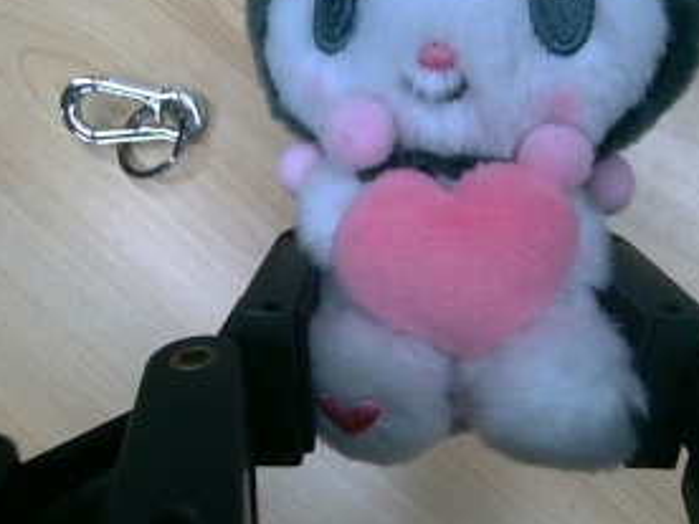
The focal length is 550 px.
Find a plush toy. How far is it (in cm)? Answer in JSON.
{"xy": [472, 62], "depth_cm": 7.4}
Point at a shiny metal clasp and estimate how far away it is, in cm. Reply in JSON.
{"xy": [168, 117], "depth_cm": 19.7}
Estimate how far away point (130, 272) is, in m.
0.20
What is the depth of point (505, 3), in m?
0.07
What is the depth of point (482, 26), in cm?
7.3
